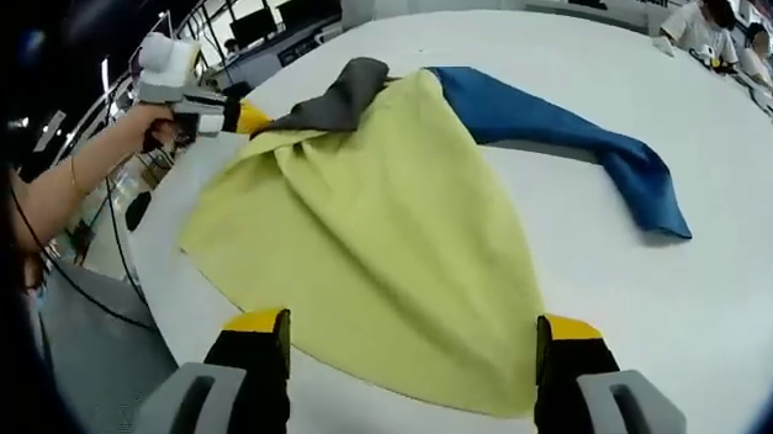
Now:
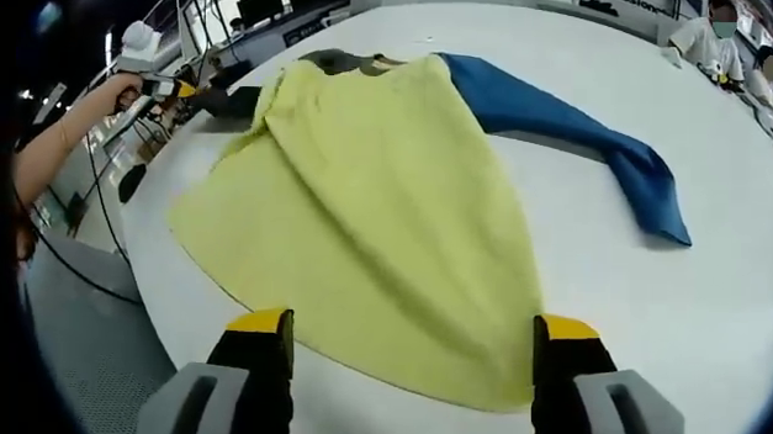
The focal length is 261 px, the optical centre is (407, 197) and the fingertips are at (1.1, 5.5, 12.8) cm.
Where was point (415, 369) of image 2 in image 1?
[420, 378]
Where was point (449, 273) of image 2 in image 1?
[450, 286]
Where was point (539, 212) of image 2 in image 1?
[535, 221]
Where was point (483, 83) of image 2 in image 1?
[475, 94]
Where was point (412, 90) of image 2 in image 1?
[406, 107]
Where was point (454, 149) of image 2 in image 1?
[449, 165]
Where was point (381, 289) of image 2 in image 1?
[385, 303]
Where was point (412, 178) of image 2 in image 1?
[409, 195]
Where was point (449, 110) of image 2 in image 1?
[442, 125]
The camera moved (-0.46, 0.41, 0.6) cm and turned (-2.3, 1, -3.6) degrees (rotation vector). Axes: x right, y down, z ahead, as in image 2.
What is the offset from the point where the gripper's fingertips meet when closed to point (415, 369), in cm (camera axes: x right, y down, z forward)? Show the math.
Match in image 1: (420, 378)
Lens distortion: too large to triangulate
Depth: about 10.6 cm
Right of the camera: about 0.4 cm
Down from the camera: about 8.3 cm
Offset = (right, down, depth) - fingertips = (0.4, 8.3, 10.6) - (1.1, 5.5, 12.8) = (-0.7, 2.8, -2.2) cm
If I closed now, would that point be between the fingertips? no
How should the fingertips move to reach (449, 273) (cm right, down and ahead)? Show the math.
Match in image 1: (450, 286)
Lens distortion: small
With the camera's turn undone = (450, 286) rotated by (2.3, -1, 3.6) degrees = (440, 277)
Disparity in x = 440 - 449 = -9 px, too small to triangulate
Depth: about 13.6 cm
Right of the camera = (x - centre x) * depth / focal length = (449 - 407) * 13.6 / 261 = 2.2 cm
Down from the camera = (y - centre y) * depth / focal length = (273 - 197) * 13.6 / 261 = 4.0 cm
Offset = (right, down, depth) - fingertips = (2.2, 4.0, 13.6) - (1.1, 5.5, 12.8) = (1.1, -1.5, 0.8) cm
If I closed now, would that point be between the fingertips? maybe
